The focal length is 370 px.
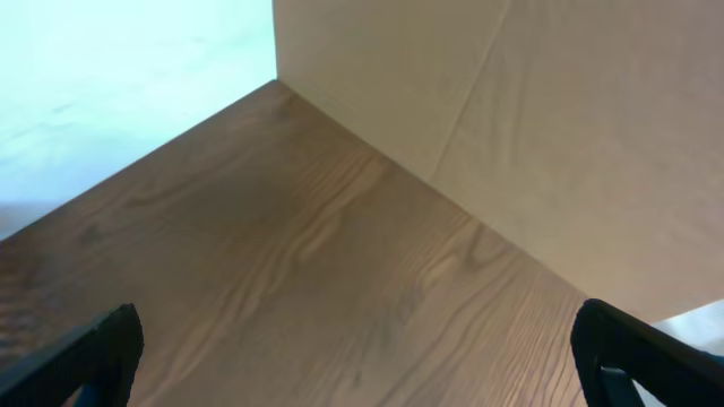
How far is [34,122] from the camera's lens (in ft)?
1.607

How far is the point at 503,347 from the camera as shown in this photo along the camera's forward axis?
54.6cm

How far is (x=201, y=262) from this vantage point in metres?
0.564

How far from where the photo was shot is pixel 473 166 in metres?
0.599

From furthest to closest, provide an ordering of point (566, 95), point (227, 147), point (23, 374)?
point (227, 147) > point (566, 95) > point (23, 374)

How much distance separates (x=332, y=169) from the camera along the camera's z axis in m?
0.694

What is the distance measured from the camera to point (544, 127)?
0.476 meters

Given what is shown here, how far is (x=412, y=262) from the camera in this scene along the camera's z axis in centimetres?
60.4

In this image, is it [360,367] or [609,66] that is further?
[360,367]

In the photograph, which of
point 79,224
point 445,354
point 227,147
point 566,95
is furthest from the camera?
point 227,147

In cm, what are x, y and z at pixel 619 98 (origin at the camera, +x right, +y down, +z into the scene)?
(28.6, -11.3, 39.9)

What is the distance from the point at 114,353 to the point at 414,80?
0.551 m

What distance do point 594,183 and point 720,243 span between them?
143 mm

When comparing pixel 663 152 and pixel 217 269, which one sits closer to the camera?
pixel 663 152

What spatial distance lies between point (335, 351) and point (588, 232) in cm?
40.4

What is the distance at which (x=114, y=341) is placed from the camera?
8.7 cm

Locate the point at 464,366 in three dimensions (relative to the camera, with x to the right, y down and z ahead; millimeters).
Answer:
(152, 236, 523)

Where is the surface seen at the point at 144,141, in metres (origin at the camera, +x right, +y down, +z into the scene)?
(-0.379, -0.106, 0.644)

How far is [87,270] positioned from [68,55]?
30.1 cm

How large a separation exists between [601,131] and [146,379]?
2.116ft

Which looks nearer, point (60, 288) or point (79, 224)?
point (60, 288)

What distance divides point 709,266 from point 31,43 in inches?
34.16

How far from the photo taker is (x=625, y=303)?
568 mm
